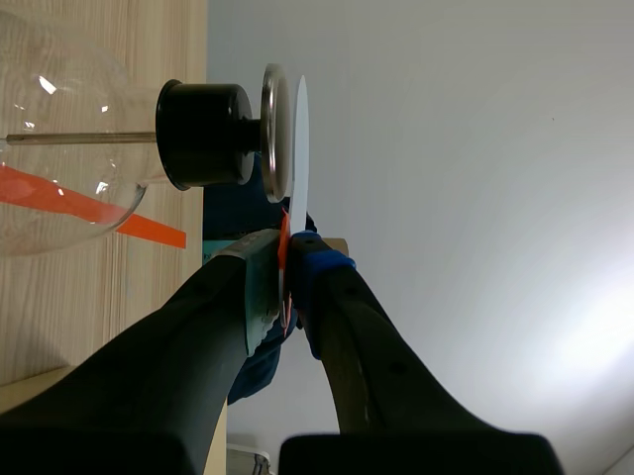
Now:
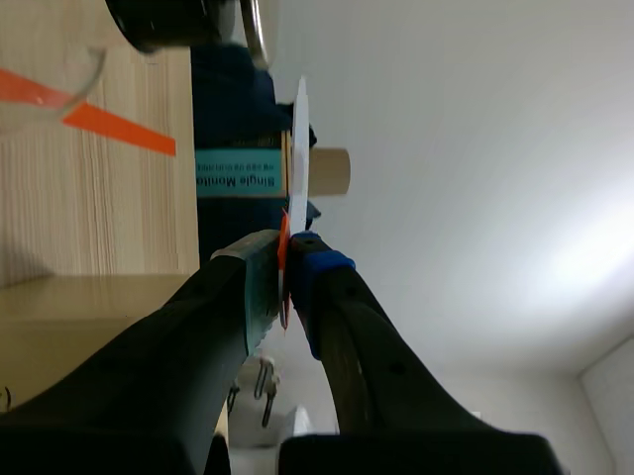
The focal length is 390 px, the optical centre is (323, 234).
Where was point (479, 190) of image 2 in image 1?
[475, 274]
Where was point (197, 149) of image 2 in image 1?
[204, 239]
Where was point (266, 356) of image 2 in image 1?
[261, 452]
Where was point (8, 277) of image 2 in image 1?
[29, 368]
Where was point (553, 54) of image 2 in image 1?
[531, 152]
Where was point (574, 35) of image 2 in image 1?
[547, 136]
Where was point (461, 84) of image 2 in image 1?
[450, 177]
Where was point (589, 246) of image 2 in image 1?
[590, 330]
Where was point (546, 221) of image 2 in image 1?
[543, 304]
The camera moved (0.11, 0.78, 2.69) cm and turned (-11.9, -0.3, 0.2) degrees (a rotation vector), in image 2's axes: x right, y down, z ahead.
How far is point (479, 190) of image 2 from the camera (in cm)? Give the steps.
Match in image 1: (475, 274)
Lens distortion: small
Without the rotation = (475, 274) rotated by (11.9, 0.3, -0.2) degrees = (477, 192)
Disparity in x = 477 - 479 = -2 px, too small to triangulate
Depth ≈ 124.1 cm
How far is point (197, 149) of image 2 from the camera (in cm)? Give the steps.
Match in image 1: (204, 239)
Lens distortion: small
Without the rotation = (204, 239) rotated by (11.9, 0.3, -0.2) degrees = (204, 158)
Disparity in y = 158 - 149 = 9 px, too small to triangulate
Depth ≈ 55.4 cm
